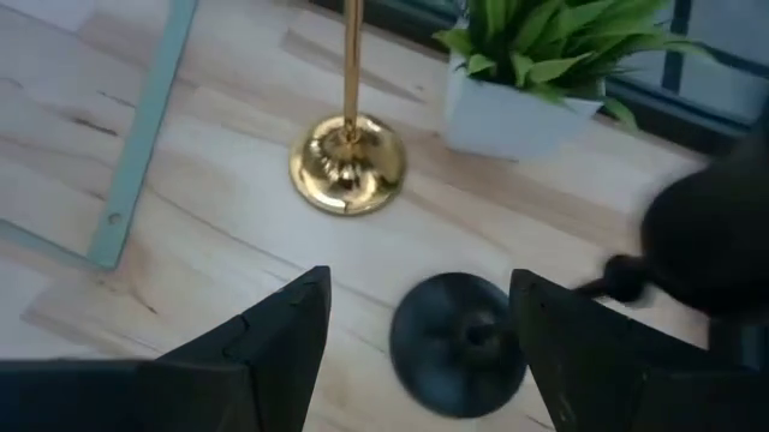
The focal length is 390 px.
Sideways, where's the tall gold holder located at (346, 165) compared to the fingertips?
=> left by 1.2 inches
how far up or down should you move the gripper, in its own frame, to line up on the tall gold holder located at (346, 165)?
=> up by 0.3 inches
Along the direction of approach, how far does the tall gold holder located at (346, 165) lie ahead of the tips?
=> 4.5 inches
